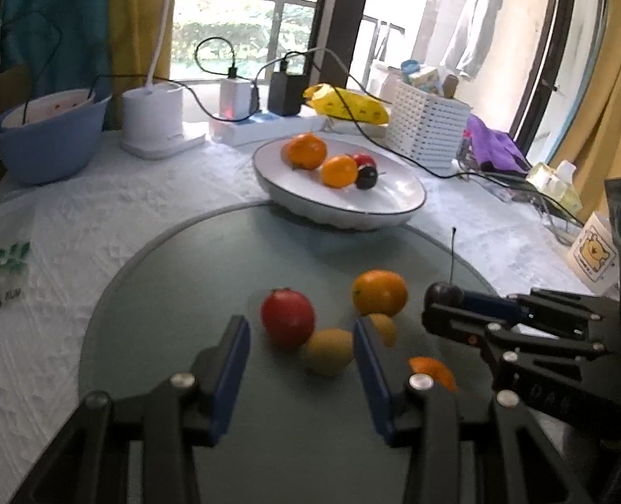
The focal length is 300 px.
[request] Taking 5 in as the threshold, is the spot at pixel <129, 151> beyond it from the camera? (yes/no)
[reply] yes
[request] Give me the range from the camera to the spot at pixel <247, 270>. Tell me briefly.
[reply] The depth of the spot at pixel <247, 270> is 203 mm.
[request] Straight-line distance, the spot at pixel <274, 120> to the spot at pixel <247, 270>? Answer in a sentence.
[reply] The actual distance between the spot at pixel <274, 120> and the spot at pixel <247, 270> is close to 275 mm.
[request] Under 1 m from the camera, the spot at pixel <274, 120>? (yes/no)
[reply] yes
